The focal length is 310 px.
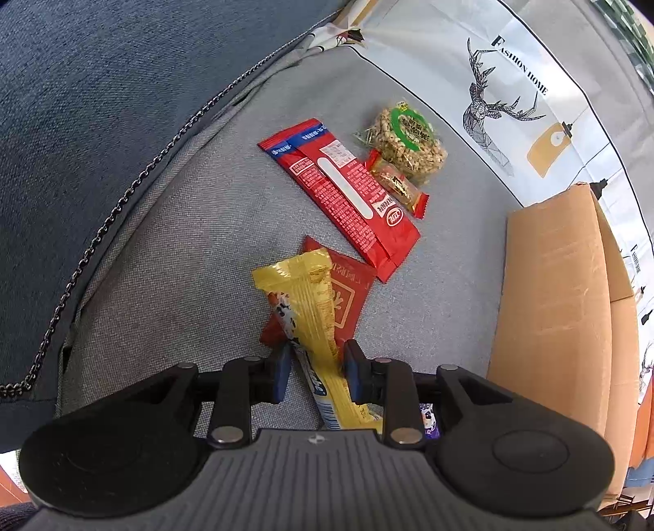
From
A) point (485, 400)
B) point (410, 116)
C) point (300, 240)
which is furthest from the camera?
point (410, 116)

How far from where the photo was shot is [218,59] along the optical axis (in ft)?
0.42

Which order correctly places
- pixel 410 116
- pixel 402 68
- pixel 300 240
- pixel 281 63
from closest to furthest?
1. pixel 300 240
2. pixel 281 63
3. pixel 410 116
4. pixel 402 68

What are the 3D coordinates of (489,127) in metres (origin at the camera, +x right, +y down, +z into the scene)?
(0.285, -0.243, 0.405)

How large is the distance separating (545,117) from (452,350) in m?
0.46

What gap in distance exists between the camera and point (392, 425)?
6.3 centimetres

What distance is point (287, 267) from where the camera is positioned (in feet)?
0.42

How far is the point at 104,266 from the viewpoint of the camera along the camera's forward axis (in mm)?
134

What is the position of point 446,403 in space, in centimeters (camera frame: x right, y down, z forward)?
(3.8, 3.8, 7.8)

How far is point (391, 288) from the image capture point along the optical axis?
0.746 feet

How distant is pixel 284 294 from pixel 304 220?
92mm

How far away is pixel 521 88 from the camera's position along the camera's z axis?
348mm

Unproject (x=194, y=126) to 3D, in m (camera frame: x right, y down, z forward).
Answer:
(-0.079, -0.094, 0.167)

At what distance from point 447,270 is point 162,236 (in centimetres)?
23.4

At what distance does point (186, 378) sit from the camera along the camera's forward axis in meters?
0.08

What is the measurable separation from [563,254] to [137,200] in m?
0.36

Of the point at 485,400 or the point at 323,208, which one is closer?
the point at 485,400

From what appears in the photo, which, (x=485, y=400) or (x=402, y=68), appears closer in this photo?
(x=485, y=400)

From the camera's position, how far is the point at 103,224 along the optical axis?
11.7 cm

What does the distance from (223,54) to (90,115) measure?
9.4 centimetres

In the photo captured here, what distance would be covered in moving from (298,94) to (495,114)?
36.7cm

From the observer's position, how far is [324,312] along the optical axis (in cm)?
13.2

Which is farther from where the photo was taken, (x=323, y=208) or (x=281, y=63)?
(x=281, y=63)
